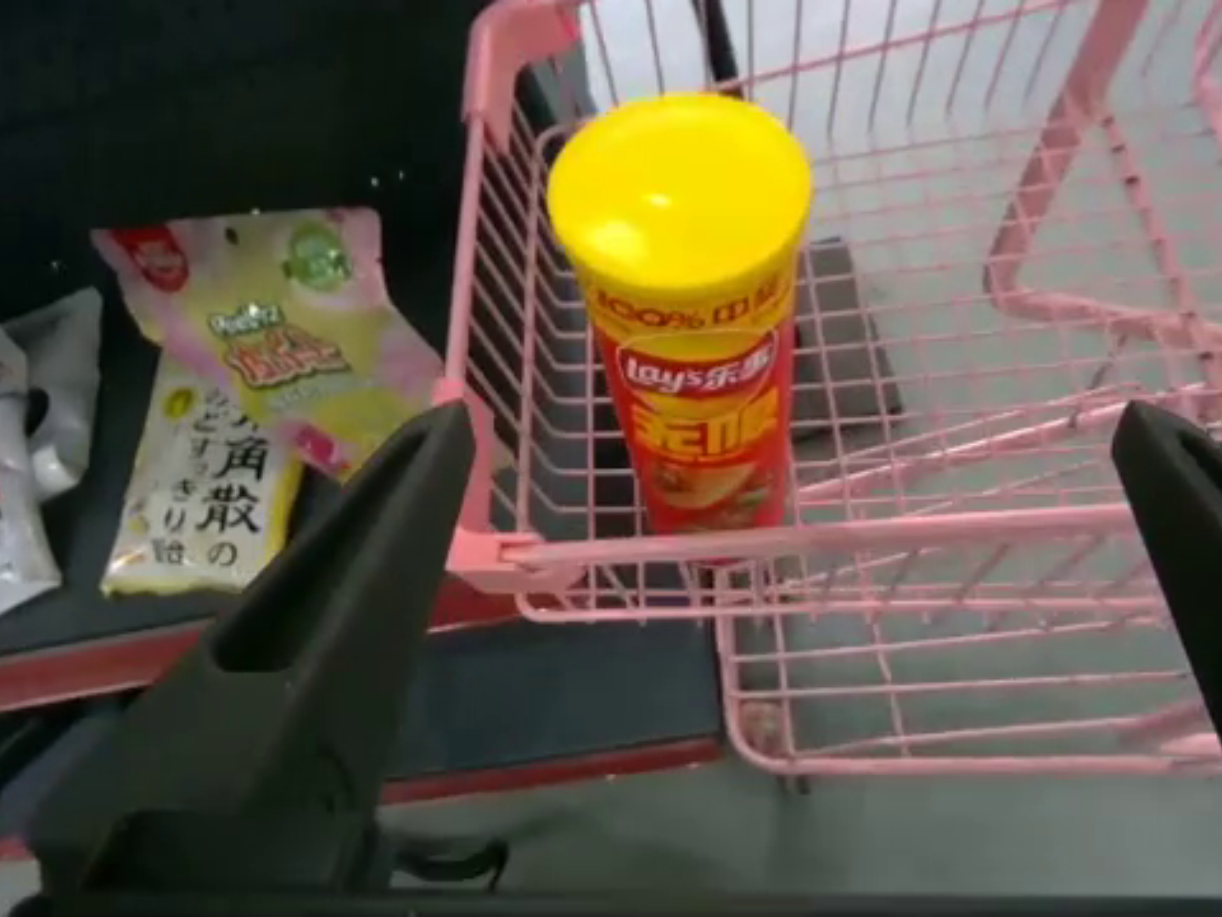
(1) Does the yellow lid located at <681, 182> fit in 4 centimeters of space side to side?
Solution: No
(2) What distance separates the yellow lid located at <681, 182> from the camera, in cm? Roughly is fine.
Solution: 23 centimeters
